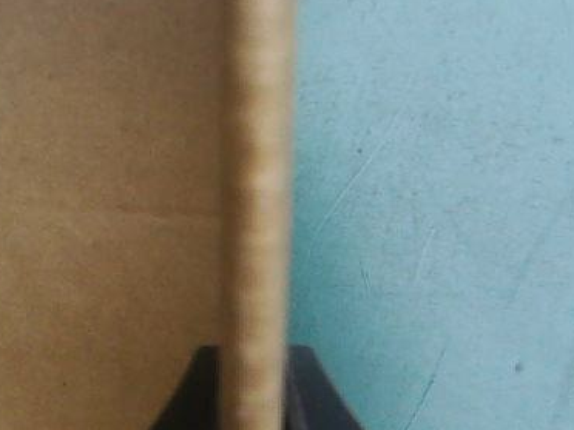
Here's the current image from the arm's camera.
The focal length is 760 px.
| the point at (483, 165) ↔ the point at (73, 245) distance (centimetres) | 23 |
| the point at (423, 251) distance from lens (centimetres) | 34 |
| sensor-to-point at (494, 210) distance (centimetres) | 35 |
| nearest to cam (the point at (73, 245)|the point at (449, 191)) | point at (73, 245) |
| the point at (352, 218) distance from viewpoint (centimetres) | 35 |
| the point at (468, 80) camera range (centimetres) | 35 |
